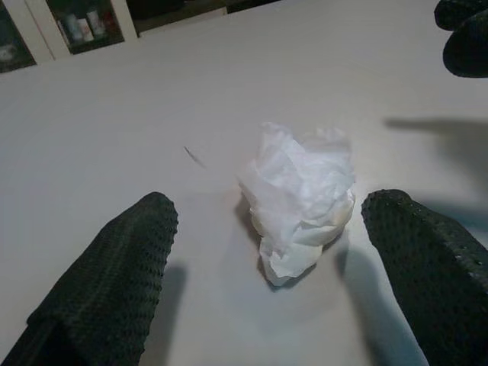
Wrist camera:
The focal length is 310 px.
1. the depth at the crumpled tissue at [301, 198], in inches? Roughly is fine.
5
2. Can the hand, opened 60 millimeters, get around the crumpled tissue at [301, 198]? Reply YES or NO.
YES.
